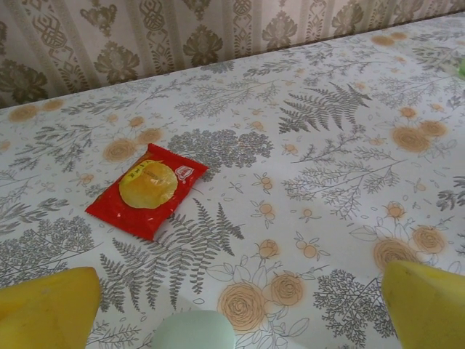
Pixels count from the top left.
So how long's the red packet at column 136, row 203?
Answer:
The real-world length of the red packet at column 136, row 203 comes to approximately 0.102 metres.
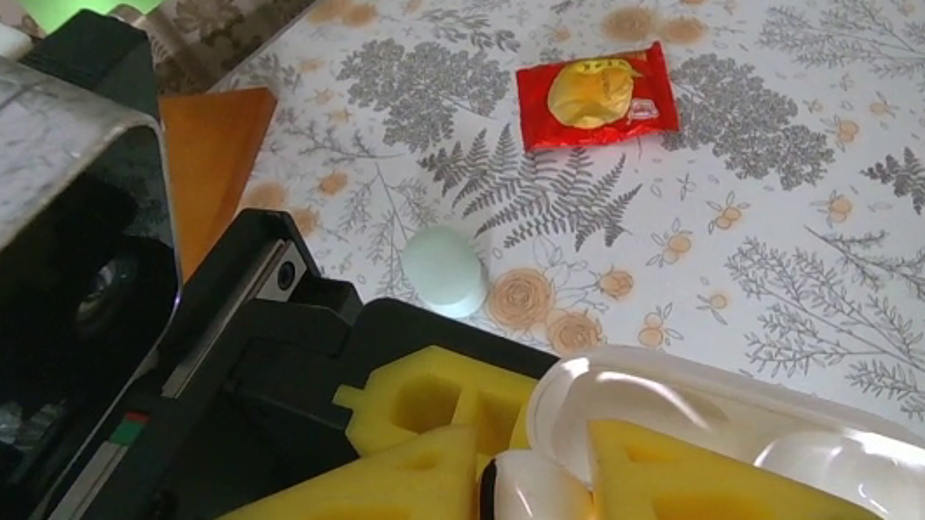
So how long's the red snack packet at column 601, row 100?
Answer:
The real-world length of the red snack packet at column 601, row 100 comes to approximately 0.103 metres.
